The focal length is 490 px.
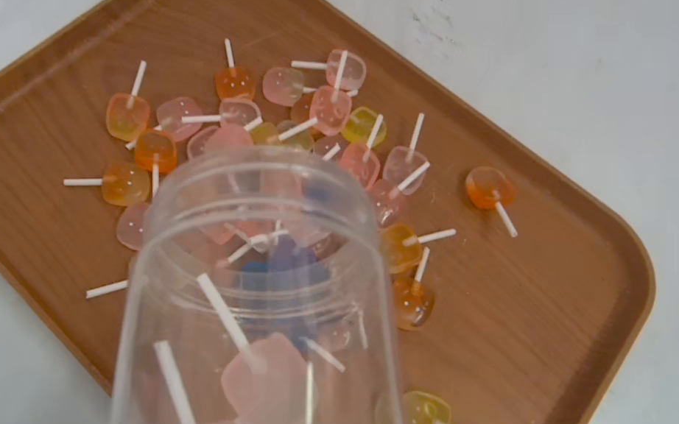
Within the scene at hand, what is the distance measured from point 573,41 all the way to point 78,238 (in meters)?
0.31

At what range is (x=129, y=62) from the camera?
26.8 centimetres

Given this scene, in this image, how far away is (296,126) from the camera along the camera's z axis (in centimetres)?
26.1

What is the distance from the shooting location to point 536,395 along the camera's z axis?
0.23 meters

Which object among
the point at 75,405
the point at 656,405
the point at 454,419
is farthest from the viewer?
the point at 656,405

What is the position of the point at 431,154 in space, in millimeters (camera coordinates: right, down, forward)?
(46, -27, 279)

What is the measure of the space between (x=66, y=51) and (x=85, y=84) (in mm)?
24

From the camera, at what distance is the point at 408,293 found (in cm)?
23.4

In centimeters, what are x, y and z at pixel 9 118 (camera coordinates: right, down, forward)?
(-17.1, -4.6, 23.8)

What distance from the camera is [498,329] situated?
0.24m

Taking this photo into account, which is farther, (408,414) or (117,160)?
(117,160)

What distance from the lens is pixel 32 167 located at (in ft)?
0.75

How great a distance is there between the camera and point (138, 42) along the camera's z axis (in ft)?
0.91

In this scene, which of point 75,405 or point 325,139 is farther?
point 325,139

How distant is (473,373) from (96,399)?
0.541ft

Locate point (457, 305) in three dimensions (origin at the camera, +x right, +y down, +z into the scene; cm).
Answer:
(5.3, 4.2, 24.2)

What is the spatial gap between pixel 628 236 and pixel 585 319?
4.5cm

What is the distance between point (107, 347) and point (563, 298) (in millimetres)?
213

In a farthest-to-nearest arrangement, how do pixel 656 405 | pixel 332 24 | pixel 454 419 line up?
1. pixel 332 24
2. pixel 656 405
3. pixel 454 419

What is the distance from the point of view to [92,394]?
19.0 centimetres

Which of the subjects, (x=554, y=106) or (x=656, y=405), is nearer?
(x=656, y=405)

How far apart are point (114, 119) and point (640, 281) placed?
0.27m

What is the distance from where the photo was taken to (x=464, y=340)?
235mm
